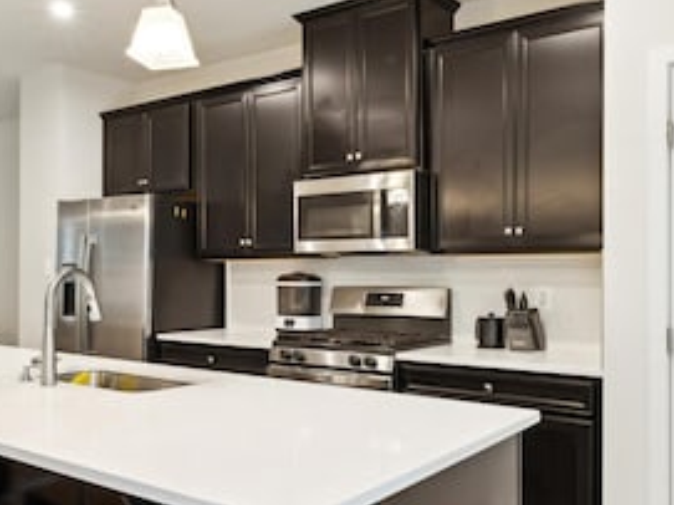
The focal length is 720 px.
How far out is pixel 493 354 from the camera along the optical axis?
3.50m

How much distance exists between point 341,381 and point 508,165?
133cm

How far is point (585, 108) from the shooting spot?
325 centimetres

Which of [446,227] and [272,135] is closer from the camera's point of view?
[446,227]

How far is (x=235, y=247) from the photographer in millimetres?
4633

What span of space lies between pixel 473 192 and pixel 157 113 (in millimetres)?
2488

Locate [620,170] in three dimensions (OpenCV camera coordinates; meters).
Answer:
(1.11, -0.32, 2.93)

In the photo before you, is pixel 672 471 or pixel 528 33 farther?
pixel 528 33

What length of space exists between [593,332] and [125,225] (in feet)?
9.46

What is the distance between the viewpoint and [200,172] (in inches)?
190

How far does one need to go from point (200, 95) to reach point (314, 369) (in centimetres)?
213

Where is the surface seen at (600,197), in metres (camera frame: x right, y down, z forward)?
(1.14, -0.23, 3.22)

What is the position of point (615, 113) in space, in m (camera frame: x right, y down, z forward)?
(1.10, -0.55, 2.95)

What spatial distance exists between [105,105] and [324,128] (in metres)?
2.27

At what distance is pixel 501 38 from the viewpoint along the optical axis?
350cm

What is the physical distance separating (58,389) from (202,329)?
267 cm

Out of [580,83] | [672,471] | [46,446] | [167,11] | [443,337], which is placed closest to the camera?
[46,446]

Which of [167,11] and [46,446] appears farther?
[167,11]

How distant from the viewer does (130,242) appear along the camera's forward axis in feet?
15.1

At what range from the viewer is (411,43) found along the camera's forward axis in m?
3.77

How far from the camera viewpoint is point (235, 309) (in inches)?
202

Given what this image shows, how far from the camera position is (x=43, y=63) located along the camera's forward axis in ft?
16.9

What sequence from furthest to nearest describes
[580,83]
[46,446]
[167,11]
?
[580,83] → [167,11] → [46,446]
